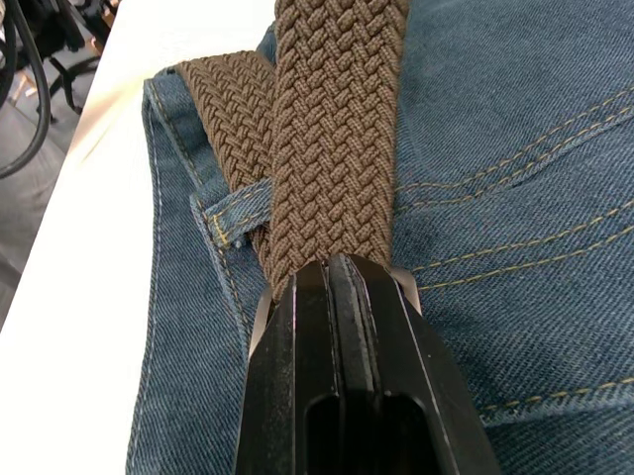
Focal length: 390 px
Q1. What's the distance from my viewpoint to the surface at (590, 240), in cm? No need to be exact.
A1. 9

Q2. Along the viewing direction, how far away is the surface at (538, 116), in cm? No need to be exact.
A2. 12

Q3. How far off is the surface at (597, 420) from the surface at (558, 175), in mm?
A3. 62

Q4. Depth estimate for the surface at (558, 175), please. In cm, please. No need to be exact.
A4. 11

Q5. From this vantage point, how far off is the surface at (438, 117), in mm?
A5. 136

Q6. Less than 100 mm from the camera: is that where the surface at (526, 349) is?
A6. yes

